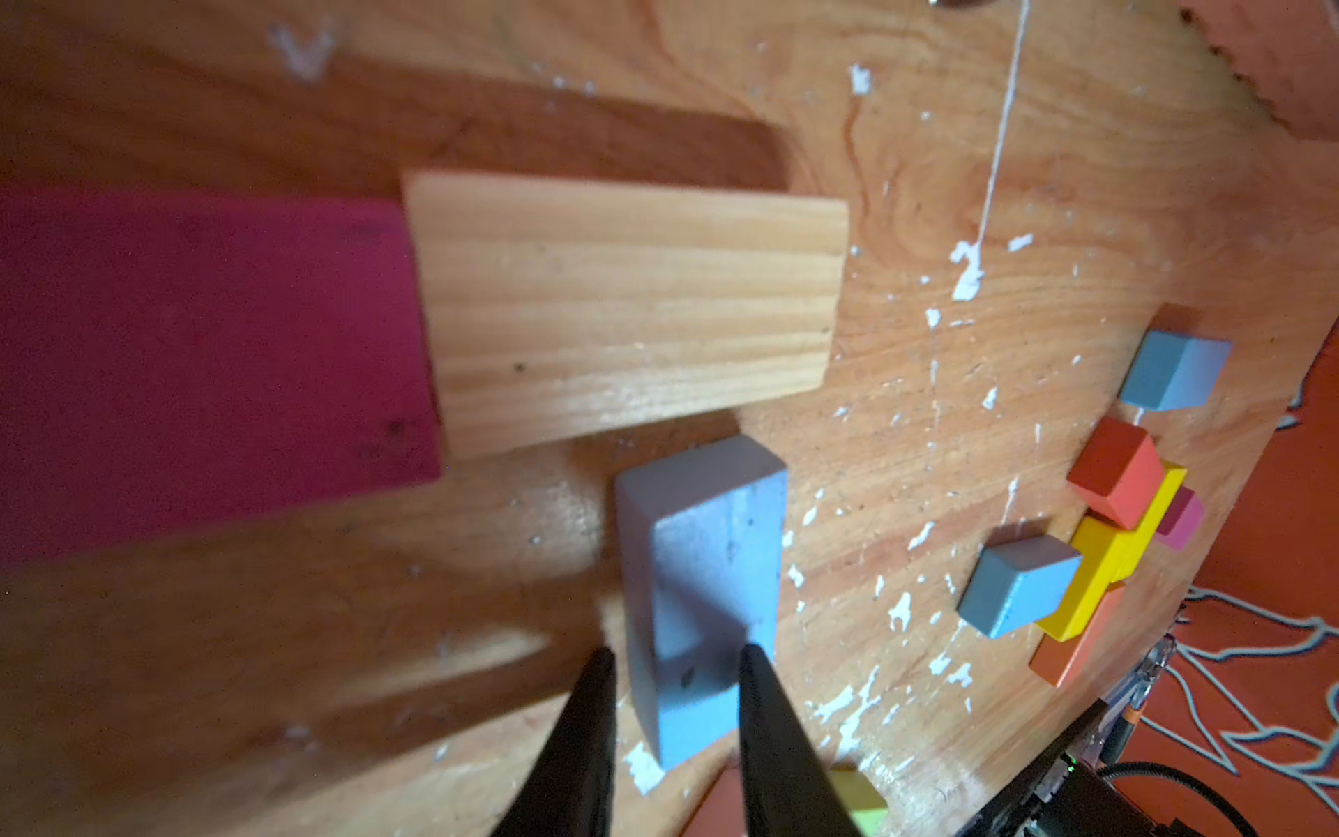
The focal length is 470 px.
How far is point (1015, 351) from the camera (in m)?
0.137
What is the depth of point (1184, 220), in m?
0.167
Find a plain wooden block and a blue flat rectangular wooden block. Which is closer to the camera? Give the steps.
Plain wooden block: at (622, 310), depth ≈ 5.8 cm
Blue flat rectangular wooden block: at (706, 572), depth ≈ 8.1 cm
Depths: 5.8 < 8.1
Closer: plain wooden block
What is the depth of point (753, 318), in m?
0.068
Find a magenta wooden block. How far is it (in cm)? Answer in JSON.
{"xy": [203, 362], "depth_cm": 3.9}
